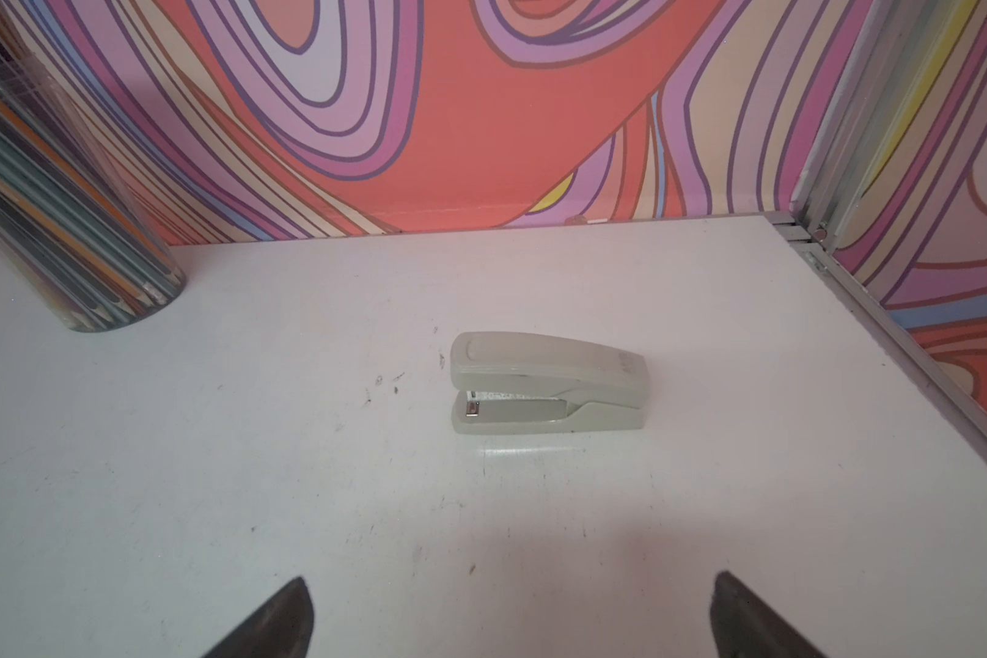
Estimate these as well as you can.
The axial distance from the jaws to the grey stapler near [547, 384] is 12.5 cm.
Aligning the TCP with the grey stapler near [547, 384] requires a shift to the right.
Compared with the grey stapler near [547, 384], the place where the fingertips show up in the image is lower.
